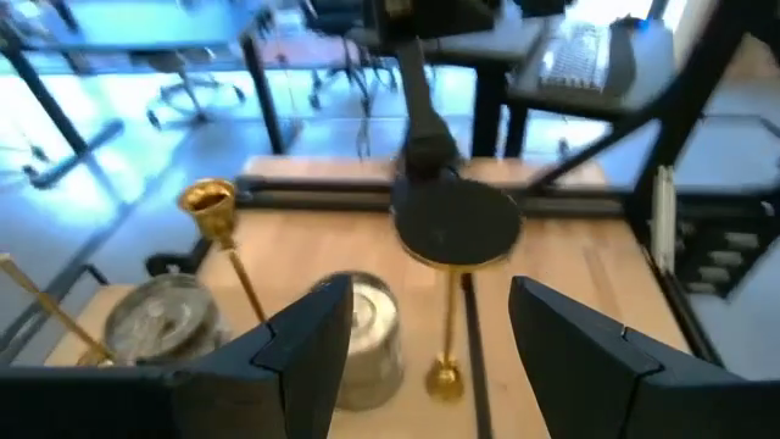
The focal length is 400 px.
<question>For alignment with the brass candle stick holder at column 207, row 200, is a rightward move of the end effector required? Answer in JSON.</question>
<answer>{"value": false}</answer>
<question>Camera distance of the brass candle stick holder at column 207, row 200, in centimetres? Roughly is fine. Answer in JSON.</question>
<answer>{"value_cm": 24}</answer>
